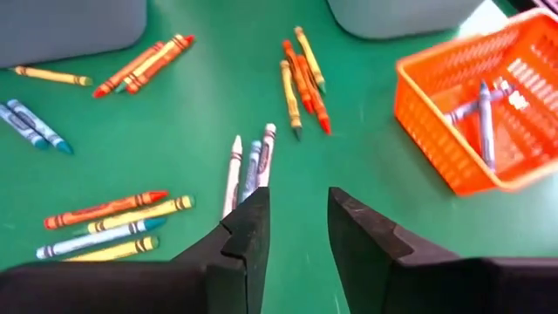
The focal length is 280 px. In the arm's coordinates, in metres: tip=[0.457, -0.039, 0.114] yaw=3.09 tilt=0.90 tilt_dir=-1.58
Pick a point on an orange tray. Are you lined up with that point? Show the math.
Orange tray: pixel (436, 131)
Spot straight below the gripper: (300, 258)
Error right in the picture ~ 0.100 m
Error up in the picture ~ 0.079 m
Picture right, in the arm's axes = (cos(yaw), sin(yaw)) = (cos(3.09), sin(3.09)) = (-0.999, 0.052)
Picture up, in the arm's axes = (-sin(yaw), cos(yaw)) = (-0.052, -0.999)
Move = error right * picture right + error up * picture up = 0.100 * (-0.999, 0.052) + 0.079 * (-0.052, -0.999) = (-0.104, -0.074) m
Goal = tip + move = (0.457, -0.039) + (-0.104, -0.074) = (0.353, -0.113) m
Distance to move = sqrt((-0.104)**2 + (-0.074)**2) = 0.128 m
Lined up (within 0.02 m)? 0.128 >= 0.02, so no
